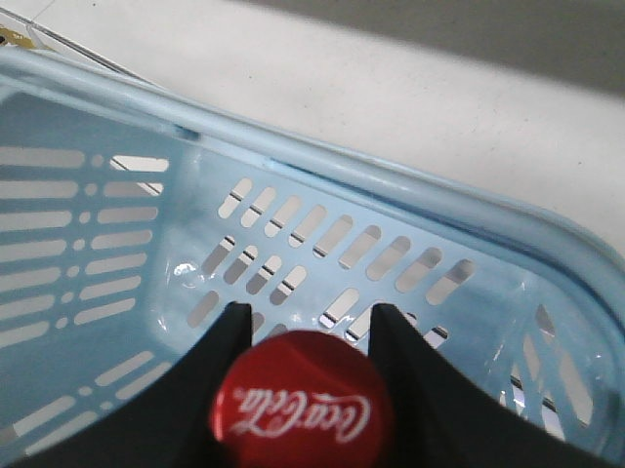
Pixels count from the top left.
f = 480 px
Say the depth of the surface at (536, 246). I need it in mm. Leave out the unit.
99
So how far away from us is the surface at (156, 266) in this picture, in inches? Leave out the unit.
13.6
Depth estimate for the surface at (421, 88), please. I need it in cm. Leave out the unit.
36.2
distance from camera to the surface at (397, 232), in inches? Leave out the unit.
11.2
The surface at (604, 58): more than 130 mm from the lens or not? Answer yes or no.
Yes.
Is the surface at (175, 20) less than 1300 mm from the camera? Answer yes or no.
Yes.
